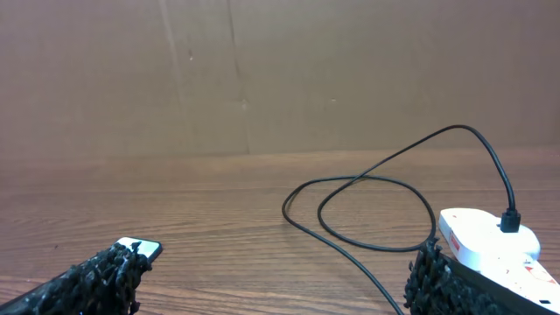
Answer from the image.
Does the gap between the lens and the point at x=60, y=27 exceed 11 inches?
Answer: Yes.
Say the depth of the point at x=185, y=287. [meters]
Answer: 0.324 meters.
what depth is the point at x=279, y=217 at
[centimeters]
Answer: 41.9 centimeters.
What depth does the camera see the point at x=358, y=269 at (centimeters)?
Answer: 31.7 centimeters.
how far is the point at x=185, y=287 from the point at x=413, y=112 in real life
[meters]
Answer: 0.497 meters.
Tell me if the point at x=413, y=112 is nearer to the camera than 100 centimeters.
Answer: Yes.
